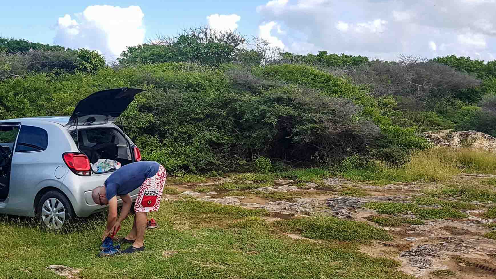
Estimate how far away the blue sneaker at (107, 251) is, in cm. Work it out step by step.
Opposite edges: (98, 253), (120, 252)
Physical size across the view ≈ 23.6 cm
Size in the image = √((120 - 98)² + (253 - 252)²) = 22 px
Focal length ≈ 500 px
Distance from the camera = focal length · physical size / size in the image = 500 · 23.6 / 22 = 536.4 cm
